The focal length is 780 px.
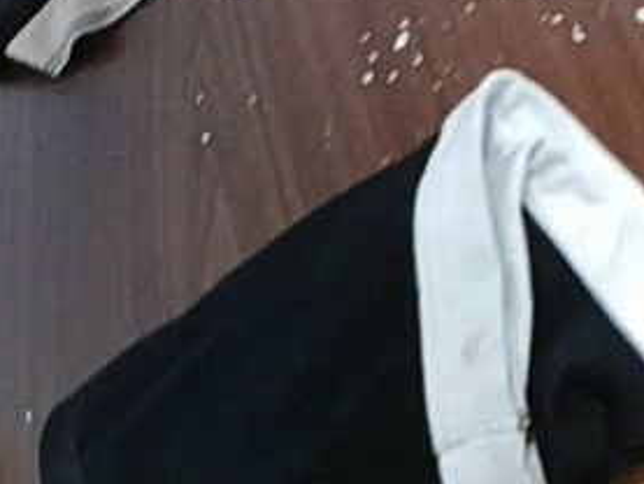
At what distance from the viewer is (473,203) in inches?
6.68

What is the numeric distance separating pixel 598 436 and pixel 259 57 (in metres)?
0.19

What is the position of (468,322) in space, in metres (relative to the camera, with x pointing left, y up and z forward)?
(-0.031, -0.017, 0.161)

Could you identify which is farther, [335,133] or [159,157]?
[159,157]

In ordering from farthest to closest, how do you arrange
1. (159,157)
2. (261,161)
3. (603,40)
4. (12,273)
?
1. (12,273)
2. (159,157)
3. (261,161)
4. (603,40)

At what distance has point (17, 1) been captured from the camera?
415 millimetres

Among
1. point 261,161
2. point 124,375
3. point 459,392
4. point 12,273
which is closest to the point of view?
point 459,392

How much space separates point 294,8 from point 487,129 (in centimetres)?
12.9

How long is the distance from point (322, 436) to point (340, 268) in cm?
4.2

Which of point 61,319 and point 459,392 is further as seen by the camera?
point 61,319

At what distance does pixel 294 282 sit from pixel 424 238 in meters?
0.05

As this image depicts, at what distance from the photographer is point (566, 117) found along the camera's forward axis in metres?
0.18

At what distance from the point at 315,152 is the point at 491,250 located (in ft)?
0.32

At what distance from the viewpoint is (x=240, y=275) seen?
22.6cm

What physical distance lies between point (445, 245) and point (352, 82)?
0.310 feet

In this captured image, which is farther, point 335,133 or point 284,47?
point 284,47

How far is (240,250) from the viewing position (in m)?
0.26

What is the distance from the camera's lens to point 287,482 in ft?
0.61

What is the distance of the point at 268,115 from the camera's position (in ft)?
0.89

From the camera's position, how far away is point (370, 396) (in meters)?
0.18

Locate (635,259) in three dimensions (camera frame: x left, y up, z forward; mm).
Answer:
(-65, -3, 155)

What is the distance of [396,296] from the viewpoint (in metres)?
0.18

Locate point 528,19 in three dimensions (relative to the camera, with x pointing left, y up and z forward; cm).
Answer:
(-5.6, 6.2, 20.6)
